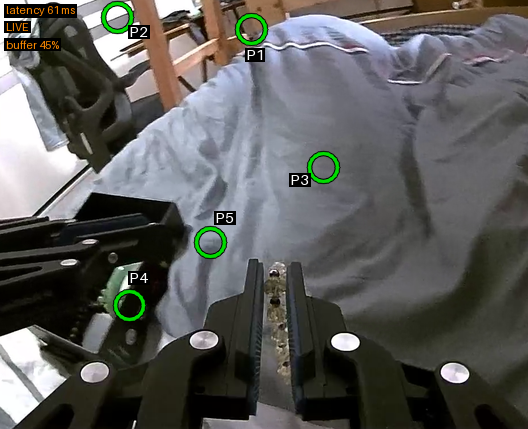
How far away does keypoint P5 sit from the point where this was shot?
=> 34.7 centimeters
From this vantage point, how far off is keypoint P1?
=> 206.0 centimeters
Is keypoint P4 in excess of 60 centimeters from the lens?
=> No
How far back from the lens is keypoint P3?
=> 35.5 centimeters
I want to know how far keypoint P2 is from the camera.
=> 224.9 centimeters
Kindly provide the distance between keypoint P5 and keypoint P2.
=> 267.3 centimeters
